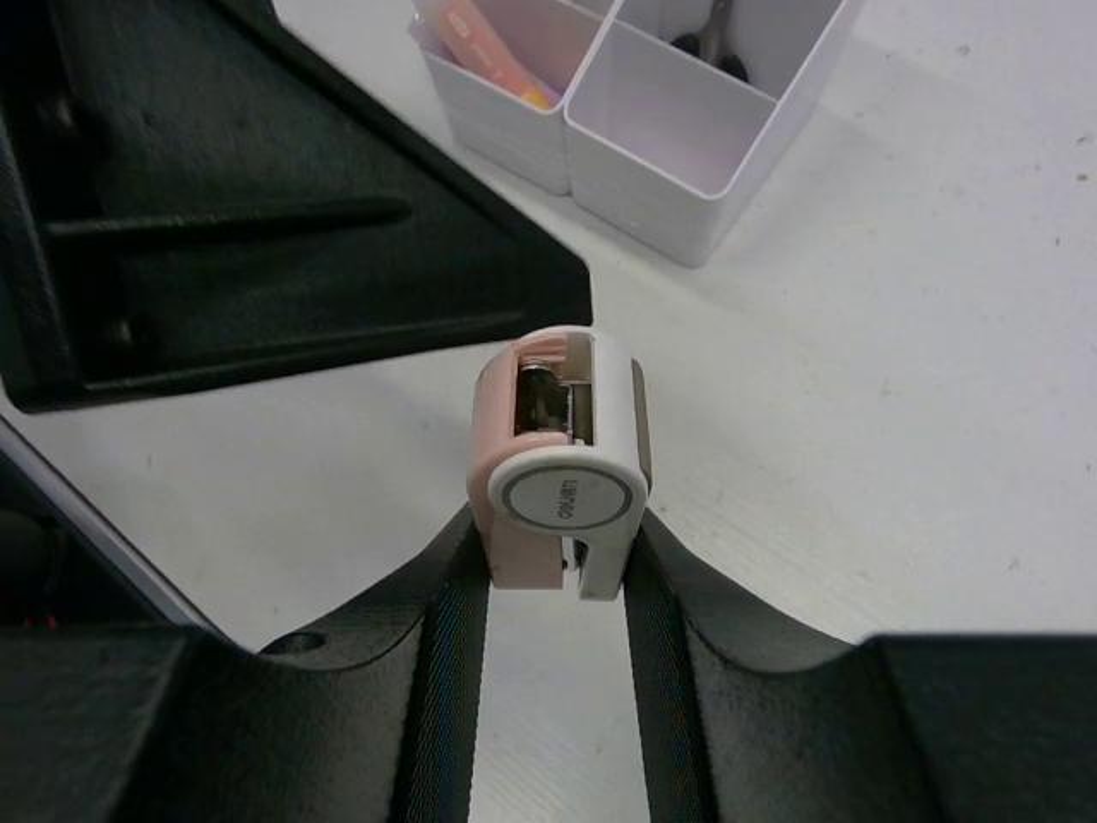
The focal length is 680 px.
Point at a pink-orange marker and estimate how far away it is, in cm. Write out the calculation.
Location: (489, 43)
Endpoints: (465, 69), (500, 40)
Size in pixels = √((500 − 465)² + (69 − 40)²) = 45 px
Physical size ≈ 2.4 cm
Distance = focal length × physical size / size in pixels = 680 × 2.4 / 45 = 36.3 cm
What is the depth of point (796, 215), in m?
0.391
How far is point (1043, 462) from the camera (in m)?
0.337
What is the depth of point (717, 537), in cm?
33.7
